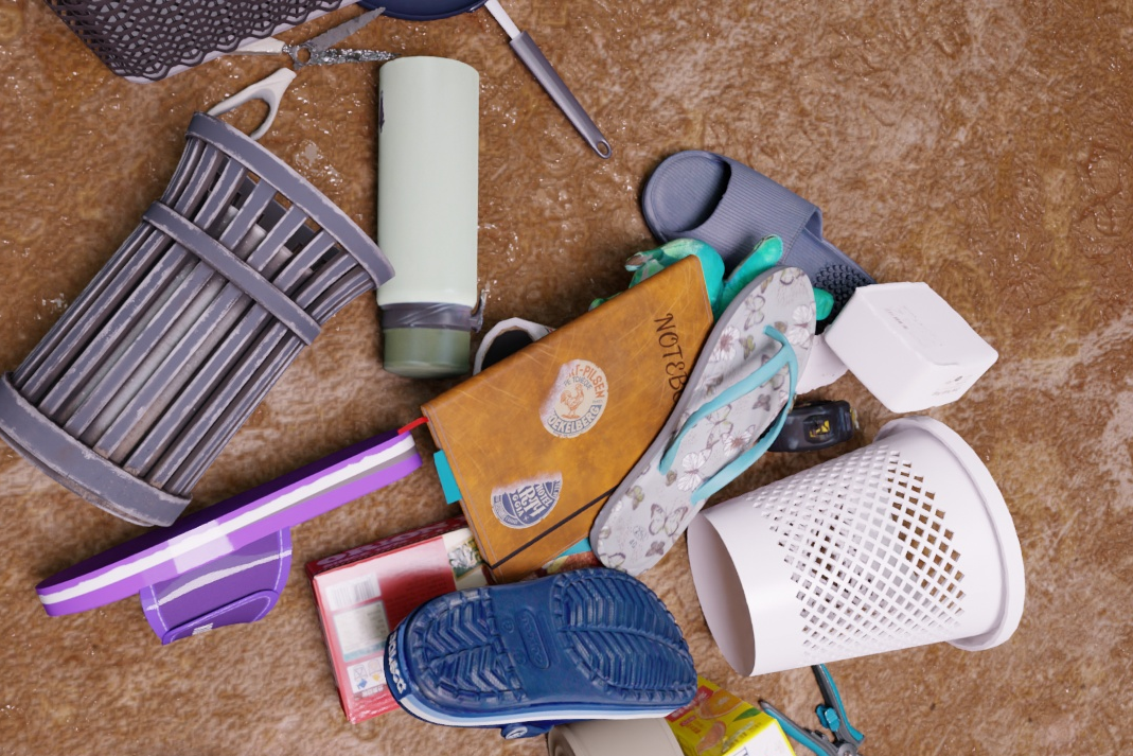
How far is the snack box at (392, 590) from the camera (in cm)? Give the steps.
Opposite edges: (323, 634), (488, 582)
Real size across the line of sight ≈ 13.2 cm
Size in the image = √((488 − 323)² + (634 − 582)²) = 173 px
Focal length ≈ 970 px
Depth = focal length × real size ÷ size in the image = 970 × 13.2 ÷ 173 = 74.0 cm
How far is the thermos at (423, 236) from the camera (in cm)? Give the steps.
Opposite edges: (429, 55), (429, 378)
Real size across the line of sight ≈ 24.3 cm
Size in the image = 378 − 55 = 323 px
Depth = focal length × real size ÷ size in the image = 970 × 24.3 ÷ 323 = 73.0 cm
